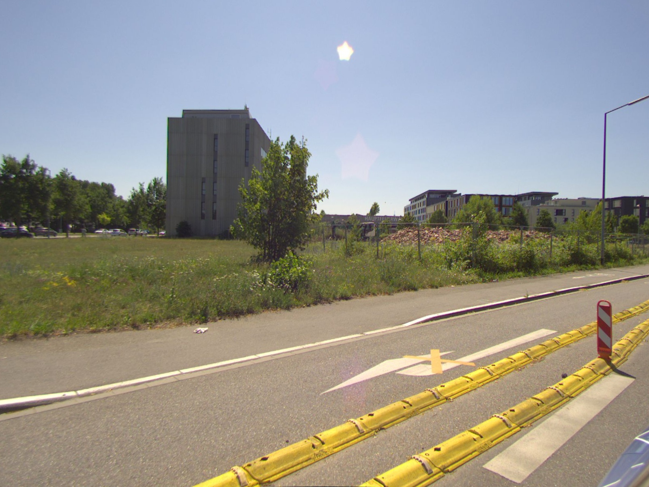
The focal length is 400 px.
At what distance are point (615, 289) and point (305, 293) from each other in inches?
406

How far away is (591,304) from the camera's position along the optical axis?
31.3 ft

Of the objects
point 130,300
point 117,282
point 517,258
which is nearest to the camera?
point 130,300

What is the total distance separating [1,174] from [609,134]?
63644 mm

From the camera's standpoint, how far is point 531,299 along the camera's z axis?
10.4 meters

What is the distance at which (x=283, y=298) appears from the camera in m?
8.20

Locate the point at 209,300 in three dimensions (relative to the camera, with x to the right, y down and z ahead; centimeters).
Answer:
(-206, 99, 725)

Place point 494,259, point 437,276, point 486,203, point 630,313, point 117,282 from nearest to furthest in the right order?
point 630,313 → point 117,282 → point 437,276 → point 494,259 → point 486,203

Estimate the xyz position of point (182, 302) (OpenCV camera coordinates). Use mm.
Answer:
(-2673, 1059, 7575)

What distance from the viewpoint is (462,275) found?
505 inches

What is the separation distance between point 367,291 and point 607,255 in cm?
1895

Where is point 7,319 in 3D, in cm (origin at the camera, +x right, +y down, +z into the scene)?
(-450, 104, 575)

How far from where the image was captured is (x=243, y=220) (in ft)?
54.1

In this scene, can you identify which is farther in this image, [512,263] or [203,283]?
[512,263]

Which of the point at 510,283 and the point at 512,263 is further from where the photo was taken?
the point at 512,263

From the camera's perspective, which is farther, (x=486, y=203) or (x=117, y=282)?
(x=486, y=203)

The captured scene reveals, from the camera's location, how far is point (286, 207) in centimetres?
1627

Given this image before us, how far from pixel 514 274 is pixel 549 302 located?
215 inches

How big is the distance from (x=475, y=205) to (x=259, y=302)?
68.4 metres

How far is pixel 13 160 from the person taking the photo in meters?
50.0

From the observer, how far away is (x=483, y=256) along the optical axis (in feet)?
48.0

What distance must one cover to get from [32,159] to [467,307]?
59.5 m

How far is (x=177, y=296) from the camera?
26.0 feet
